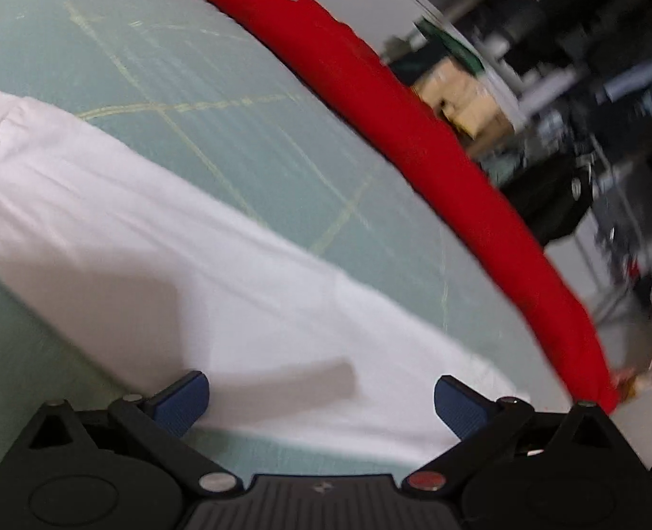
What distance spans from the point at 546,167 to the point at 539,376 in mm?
1272

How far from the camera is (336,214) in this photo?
12.65 inches

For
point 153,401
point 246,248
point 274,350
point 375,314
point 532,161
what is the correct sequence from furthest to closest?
point 532,161
point 375,314
point 246,248
point 274,350
point 153,401

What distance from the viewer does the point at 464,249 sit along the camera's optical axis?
627 mm

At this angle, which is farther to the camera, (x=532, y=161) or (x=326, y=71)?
(x=532, y=161)

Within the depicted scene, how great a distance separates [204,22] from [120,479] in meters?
0.56

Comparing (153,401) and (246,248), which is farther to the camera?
(246,248)

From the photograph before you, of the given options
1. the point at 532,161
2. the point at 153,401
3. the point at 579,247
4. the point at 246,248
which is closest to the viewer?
the point at 153,401

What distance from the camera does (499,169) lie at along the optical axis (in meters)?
1.72

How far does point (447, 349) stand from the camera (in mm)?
312

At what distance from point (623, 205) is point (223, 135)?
8.829ft

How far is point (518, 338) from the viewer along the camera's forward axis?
0.59 meters

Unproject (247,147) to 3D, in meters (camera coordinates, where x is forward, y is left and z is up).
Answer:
(0.280, 0.064, 0.098)

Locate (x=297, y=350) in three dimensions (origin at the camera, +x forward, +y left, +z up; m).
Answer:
(0.185, 0.015, -0.045)

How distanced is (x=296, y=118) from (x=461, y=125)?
1367 mm

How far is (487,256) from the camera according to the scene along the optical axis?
61.5 centimetres

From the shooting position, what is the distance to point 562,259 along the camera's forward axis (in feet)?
7.32

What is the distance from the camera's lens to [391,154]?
57.2 centimetres

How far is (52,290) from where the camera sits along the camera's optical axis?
10.5 centimetres

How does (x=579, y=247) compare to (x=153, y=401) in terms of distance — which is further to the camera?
(x=579, y=247)

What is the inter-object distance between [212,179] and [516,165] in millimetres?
1880

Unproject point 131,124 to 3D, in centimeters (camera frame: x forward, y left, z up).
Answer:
(19.2, 12.3, 9.3)

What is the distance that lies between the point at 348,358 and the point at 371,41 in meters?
2.27
